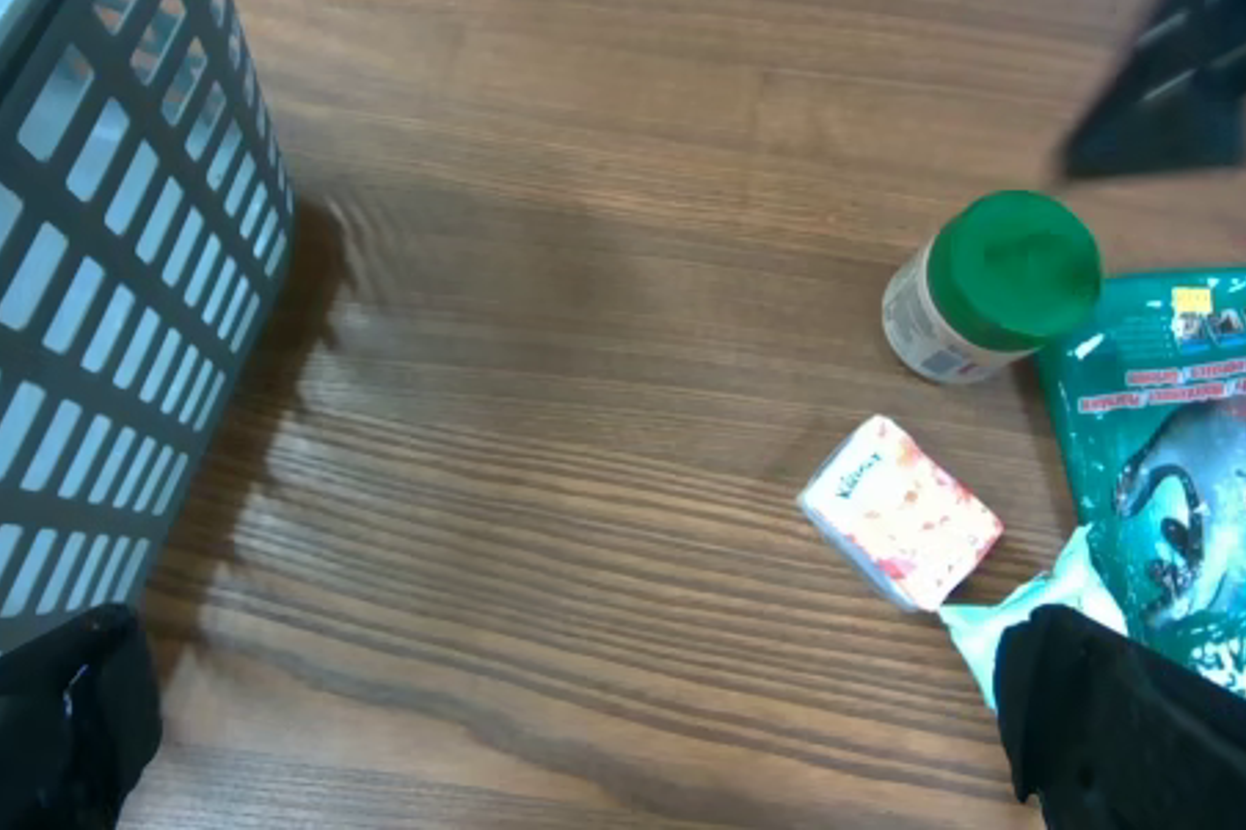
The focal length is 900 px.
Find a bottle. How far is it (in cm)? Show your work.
Pixel: (993, 288)
Opposite edges: (890, 345), (1084, 228)
Size in pixels = √((1084 - 890)² + (345 - 228)²) = 227 px
Real size ≈ 9.8 cm
Distance = focal length · real size / size in pixels = 900 · 9.8 / 227 = 38.9 cm
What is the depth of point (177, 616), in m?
0.397
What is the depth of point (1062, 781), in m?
0.089
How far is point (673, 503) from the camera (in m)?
0.420
